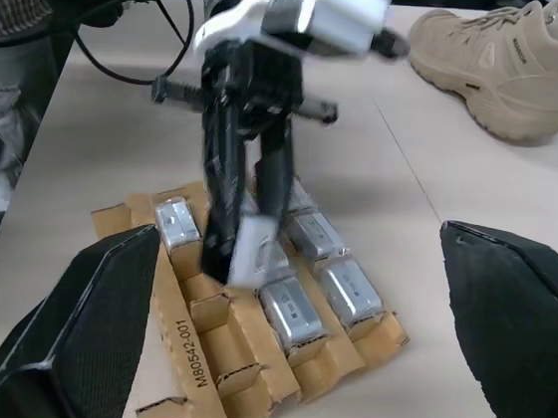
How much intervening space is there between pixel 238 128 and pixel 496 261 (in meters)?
0.152

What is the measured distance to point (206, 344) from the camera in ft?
0.817

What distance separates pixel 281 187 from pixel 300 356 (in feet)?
0.334

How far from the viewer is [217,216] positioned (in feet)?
0.650

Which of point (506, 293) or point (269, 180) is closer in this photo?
point (506, 293)

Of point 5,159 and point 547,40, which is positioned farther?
point 5,159

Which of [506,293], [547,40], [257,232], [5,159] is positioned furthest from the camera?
[5,159]

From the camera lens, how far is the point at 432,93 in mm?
544

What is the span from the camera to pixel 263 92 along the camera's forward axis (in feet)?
0.670

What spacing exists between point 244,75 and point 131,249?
142mm

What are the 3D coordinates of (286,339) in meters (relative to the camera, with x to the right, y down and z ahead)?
(0.004, 0.076, 0.228)

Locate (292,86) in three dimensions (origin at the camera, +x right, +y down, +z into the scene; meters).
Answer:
(0.007, -0.067, 0.214)

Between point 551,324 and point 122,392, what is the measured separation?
76 mm

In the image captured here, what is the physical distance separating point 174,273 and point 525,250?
21.8 cm

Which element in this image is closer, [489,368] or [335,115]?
[489,368]

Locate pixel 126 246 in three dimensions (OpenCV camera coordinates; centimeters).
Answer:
(-3.1, 0.8, 7.9)

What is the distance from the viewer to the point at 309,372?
0.241 m

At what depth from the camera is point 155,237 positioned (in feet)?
0.317

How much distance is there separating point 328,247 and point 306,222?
0.092ft

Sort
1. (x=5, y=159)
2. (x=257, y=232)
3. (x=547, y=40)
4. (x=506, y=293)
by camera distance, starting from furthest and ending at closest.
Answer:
(x=5, y=159), (x=547, y=40), (x=257, y=232), (x=506, y=293)

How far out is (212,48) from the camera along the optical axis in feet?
0.712

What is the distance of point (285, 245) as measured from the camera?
0.286 meters

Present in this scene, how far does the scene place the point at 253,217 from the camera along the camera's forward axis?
203 mm
